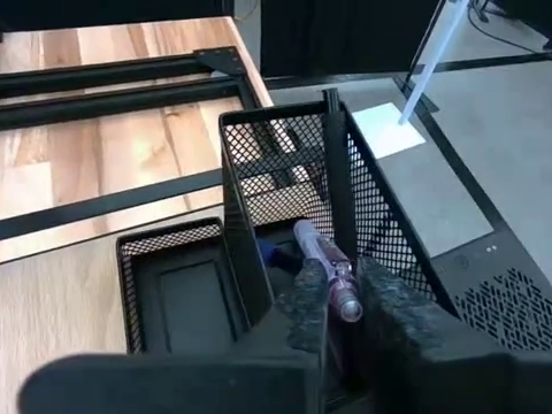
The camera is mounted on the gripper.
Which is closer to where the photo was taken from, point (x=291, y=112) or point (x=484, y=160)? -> point (x=291, y=112)
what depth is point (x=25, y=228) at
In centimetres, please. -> 18.6
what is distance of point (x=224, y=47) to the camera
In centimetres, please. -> 53.1
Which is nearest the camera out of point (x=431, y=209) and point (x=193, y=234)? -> point (x=193, y=234)
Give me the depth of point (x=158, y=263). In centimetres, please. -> 20.9
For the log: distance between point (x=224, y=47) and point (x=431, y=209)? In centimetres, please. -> 104.2
